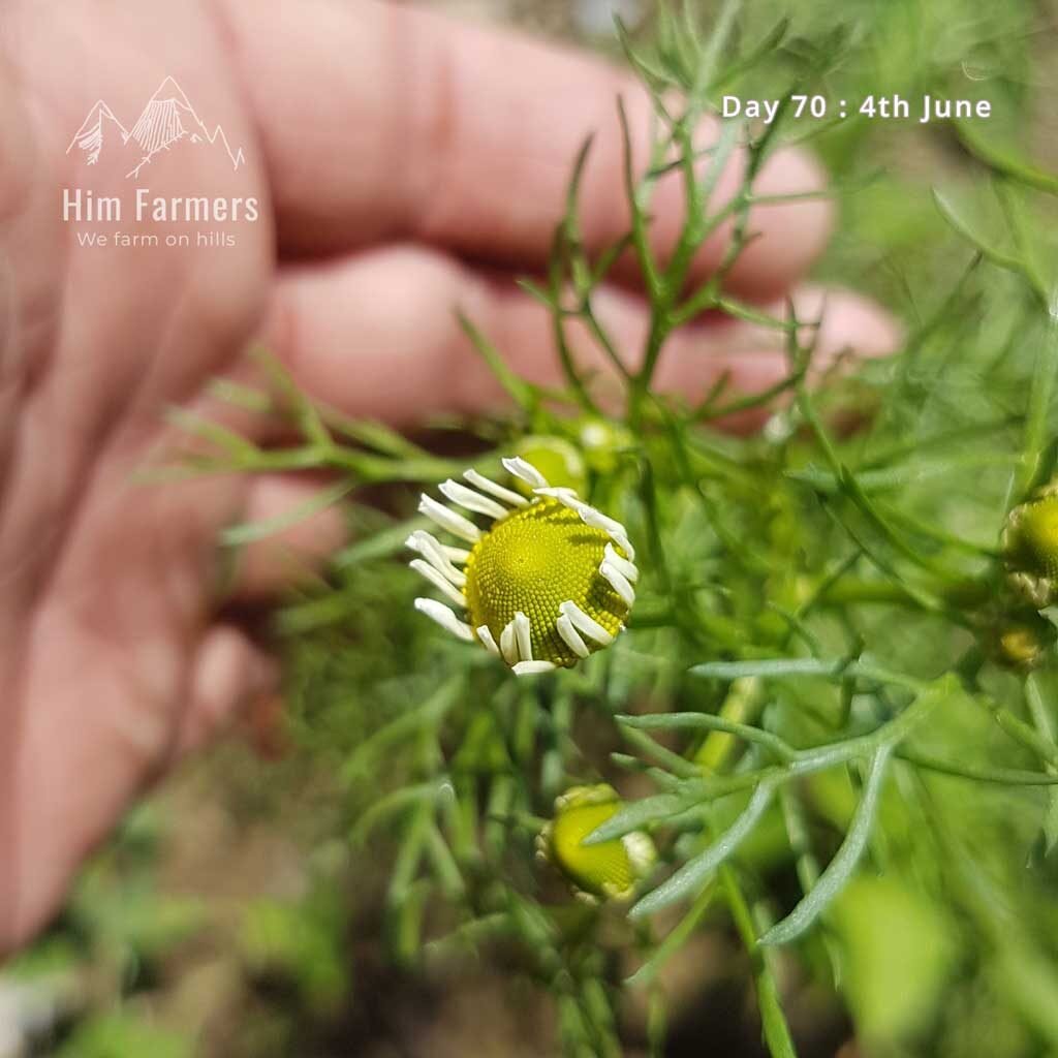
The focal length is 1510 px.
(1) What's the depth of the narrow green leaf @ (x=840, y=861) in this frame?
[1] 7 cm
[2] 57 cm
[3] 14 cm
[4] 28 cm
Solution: [1] 7 cm
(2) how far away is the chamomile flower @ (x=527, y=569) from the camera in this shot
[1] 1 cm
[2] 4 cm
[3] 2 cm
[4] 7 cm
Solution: [4] 7 cm
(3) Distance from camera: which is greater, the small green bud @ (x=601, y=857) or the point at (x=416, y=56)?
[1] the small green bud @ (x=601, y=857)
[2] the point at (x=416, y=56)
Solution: [2] the point at (x=416, y=56)
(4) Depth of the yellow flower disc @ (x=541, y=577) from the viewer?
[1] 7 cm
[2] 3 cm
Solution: [1] 7 cm
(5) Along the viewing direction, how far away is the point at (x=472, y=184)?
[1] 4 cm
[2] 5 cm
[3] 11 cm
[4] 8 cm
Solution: [3] 11 cm
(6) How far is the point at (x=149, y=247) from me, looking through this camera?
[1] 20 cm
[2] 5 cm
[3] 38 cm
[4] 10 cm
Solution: [4] 10 cm
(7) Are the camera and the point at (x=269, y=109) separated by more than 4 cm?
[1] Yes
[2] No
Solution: [1] Yes
